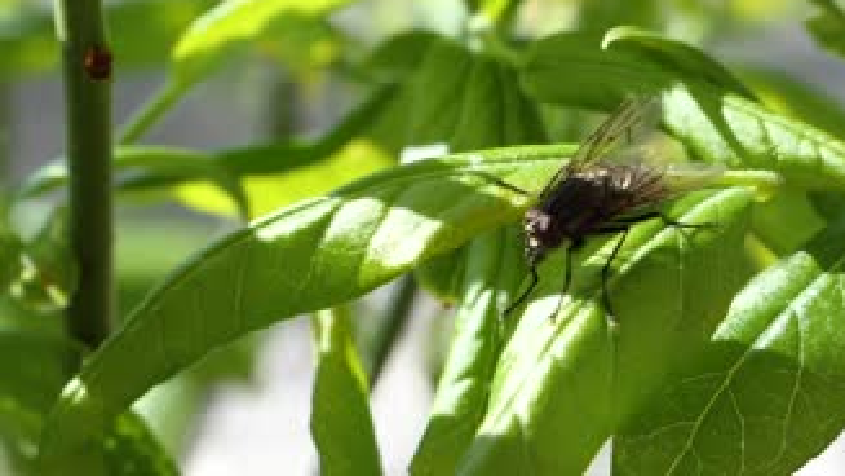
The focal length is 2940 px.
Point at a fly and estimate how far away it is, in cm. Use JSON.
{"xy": [598, 197], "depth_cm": 12.8}
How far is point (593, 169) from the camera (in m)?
0.131
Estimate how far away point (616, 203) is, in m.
0.128
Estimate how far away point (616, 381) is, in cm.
11.9
